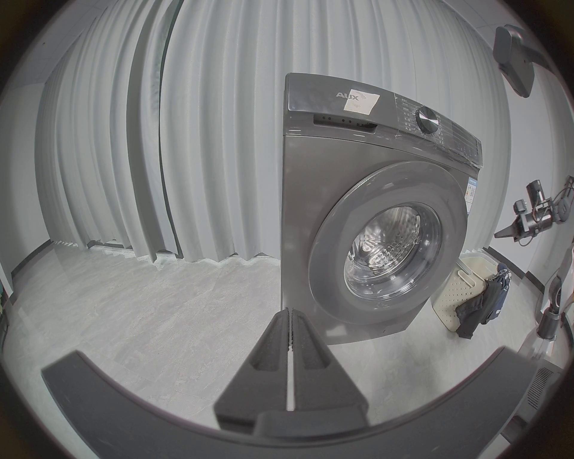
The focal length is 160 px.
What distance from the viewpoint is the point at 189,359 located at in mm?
439

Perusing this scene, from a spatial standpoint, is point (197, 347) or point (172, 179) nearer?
point (197, 347)

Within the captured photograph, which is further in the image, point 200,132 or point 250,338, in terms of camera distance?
point 200,132

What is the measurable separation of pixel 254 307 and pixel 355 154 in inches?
30.39

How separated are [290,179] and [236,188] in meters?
0.628

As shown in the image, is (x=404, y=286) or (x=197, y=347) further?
(x=197, y=347)

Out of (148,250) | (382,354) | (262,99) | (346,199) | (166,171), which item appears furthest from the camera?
(148,250)

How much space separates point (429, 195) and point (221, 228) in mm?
999

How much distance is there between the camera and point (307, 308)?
1.405 ft

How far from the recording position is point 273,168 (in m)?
0.798

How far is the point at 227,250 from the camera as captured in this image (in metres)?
1.021

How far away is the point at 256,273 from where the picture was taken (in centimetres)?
97.4

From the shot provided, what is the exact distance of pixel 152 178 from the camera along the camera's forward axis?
0.758m

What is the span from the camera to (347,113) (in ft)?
0.725

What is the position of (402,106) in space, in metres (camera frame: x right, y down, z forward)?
(0.228, -0.242, 0.213)

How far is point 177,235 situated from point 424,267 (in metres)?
1.267

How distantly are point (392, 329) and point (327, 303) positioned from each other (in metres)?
0.451

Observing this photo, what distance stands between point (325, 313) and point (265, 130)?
0.845 metres

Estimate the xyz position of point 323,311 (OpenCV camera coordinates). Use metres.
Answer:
(0.110, 0.251, 0.435)

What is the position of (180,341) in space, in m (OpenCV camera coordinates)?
(-0.461, 0.488, 0.502)

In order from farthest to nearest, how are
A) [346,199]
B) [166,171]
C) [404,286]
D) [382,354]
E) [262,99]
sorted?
[166,171] > [262,99] > [382,354] > [404,286] > [346,199]

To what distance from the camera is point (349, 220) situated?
29.1 cm

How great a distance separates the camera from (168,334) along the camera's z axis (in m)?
0.514
